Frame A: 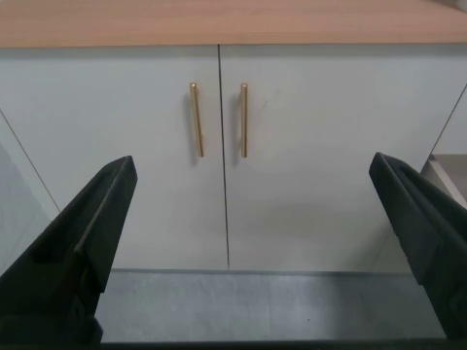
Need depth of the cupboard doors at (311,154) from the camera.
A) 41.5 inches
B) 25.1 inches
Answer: B)
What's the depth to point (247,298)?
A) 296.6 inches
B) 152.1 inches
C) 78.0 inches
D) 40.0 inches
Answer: D)
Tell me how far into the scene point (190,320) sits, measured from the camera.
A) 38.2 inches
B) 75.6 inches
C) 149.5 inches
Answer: A)
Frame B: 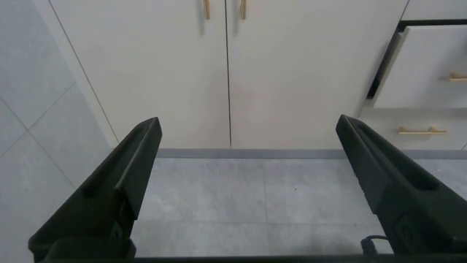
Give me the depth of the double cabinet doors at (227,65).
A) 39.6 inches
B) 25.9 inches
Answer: B)
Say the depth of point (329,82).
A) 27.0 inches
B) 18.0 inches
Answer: A)
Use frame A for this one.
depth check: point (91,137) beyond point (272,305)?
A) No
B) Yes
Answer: A)
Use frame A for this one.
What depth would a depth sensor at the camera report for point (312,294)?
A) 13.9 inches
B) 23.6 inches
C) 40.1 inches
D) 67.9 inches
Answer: C)
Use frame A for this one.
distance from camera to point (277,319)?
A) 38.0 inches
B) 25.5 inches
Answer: A)
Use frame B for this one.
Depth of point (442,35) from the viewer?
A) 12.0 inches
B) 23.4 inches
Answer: B)
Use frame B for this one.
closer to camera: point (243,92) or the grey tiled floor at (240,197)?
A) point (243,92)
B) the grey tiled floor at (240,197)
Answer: A)
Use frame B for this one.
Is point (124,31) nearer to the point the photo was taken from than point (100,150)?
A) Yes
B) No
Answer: A)
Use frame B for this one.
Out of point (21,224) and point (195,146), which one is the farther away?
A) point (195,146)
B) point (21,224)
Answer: A)
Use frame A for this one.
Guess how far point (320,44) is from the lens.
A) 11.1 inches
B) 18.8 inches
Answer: B)
